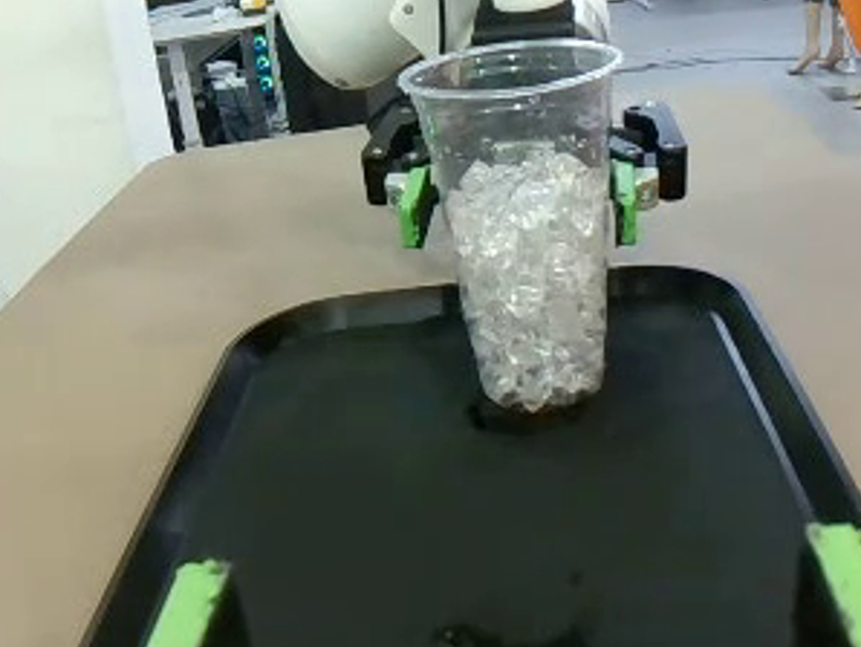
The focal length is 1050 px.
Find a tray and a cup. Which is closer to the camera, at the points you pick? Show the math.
Tray: at (501, 613), depth ≈ 31.4 cm
Cup: at (512, 114), depth ≈ 39.2 cm
Compare the depths: 31.4 < 39.2
Closer to the camera: tray
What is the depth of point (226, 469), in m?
0.422
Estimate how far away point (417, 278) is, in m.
0.595
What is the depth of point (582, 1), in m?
0.528
